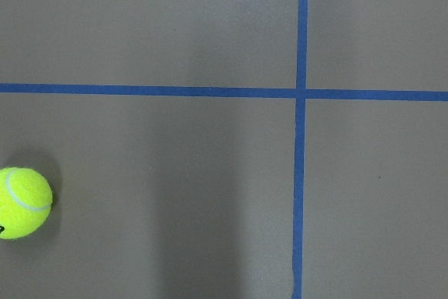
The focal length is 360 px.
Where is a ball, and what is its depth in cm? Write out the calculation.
Location: (22, 197)
Edge pixels: (22, 168), (22, 236)
Size in the image = 236 - 168 = 68 px
Real size ≈ 6.4 cm
Depth = focal length · real size / size in the image = 360 · 6.4 / 68 = 33.9 cm
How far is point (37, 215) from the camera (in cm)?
34.4
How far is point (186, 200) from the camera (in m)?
0.379
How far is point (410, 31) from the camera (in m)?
0.373
